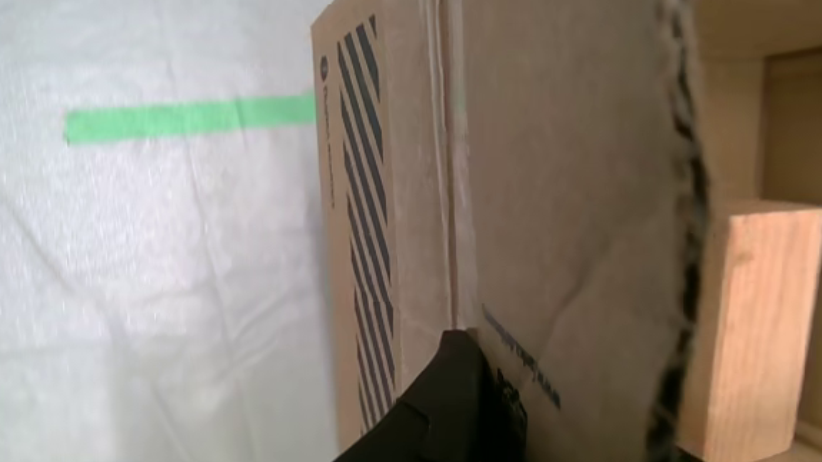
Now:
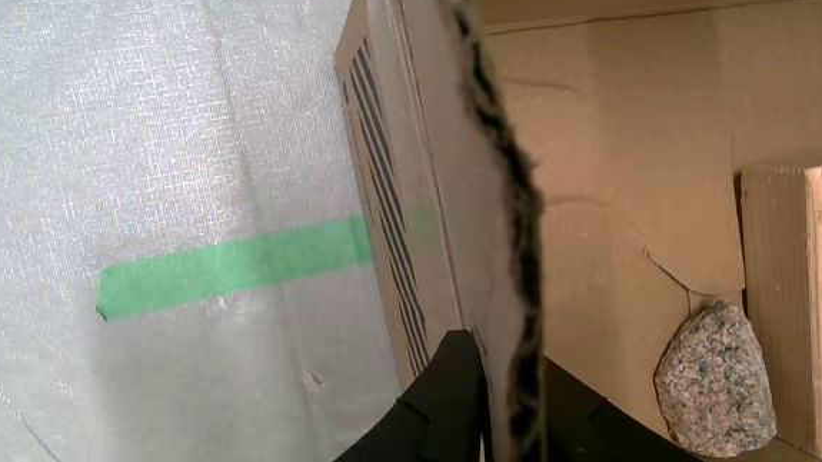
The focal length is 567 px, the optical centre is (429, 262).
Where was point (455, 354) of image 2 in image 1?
on the gripper
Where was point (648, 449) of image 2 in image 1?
on the gripper
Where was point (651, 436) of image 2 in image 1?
on the gripper
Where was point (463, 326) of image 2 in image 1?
on the gripper
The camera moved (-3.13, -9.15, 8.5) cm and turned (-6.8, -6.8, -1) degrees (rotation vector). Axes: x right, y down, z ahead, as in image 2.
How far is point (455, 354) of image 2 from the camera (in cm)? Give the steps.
In image 1: it moves with the camera, so can't triangulate
Depth by eye ≈ 9.1 cm
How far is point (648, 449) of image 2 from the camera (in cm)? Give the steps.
In image 1: it moves with the camera, so can't triangulate
Depth by eye ≈ 6.2 cm
